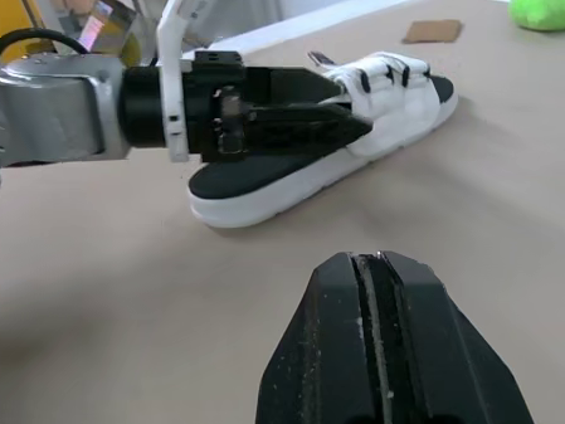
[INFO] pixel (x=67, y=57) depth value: 0.295 m
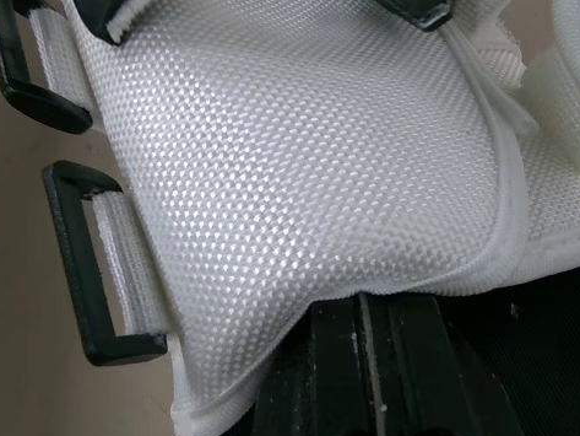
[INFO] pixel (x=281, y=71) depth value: 0.086 m
